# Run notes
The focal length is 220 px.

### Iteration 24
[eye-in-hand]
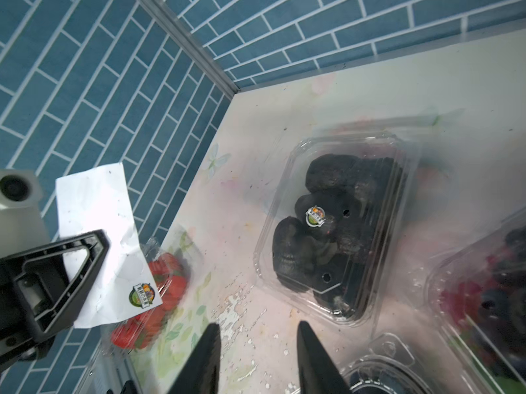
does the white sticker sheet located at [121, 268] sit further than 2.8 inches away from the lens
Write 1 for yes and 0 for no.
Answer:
1

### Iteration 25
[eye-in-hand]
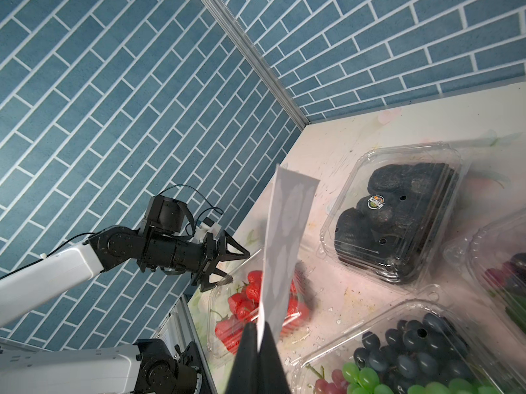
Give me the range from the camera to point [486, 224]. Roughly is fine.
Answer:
12 inches
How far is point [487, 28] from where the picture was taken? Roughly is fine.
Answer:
15 inches
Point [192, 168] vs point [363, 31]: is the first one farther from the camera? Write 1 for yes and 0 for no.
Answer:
1
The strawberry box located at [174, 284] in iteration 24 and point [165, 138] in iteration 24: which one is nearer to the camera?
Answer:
the strawberry box located at [174, 284] in iteration 24

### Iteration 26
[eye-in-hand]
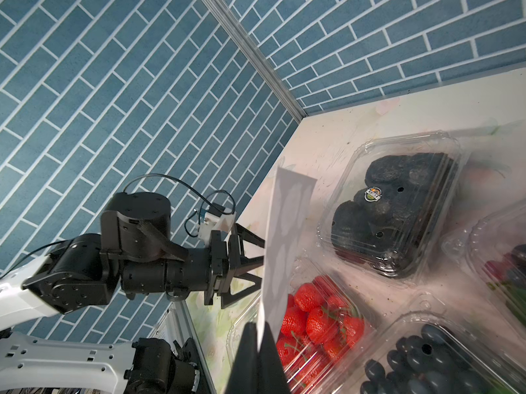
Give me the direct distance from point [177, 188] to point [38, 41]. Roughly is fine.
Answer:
17 inches
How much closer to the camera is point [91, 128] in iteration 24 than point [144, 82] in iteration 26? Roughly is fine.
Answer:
4 inches
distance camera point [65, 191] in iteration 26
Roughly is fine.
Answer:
21 inches
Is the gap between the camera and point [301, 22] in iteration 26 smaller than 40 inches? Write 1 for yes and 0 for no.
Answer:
1
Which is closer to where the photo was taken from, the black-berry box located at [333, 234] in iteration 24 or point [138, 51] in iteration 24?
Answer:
the black-berry box located at [333, 234] in iteration 24
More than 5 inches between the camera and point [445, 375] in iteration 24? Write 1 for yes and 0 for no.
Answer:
1
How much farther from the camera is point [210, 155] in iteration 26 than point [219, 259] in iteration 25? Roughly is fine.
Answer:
10 inches
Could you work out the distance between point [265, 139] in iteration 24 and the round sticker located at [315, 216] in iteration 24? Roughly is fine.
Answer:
12 inches
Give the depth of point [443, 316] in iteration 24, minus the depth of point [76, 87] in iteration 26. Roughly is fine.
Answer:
-12 inches
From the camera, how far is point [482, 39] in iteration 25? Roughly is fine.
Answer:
16 inches
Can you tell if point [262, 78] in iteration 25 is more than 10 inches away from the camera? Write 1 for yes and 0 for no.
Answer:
1
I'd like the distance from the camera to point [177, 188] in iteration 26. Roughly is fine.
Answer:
27 inches
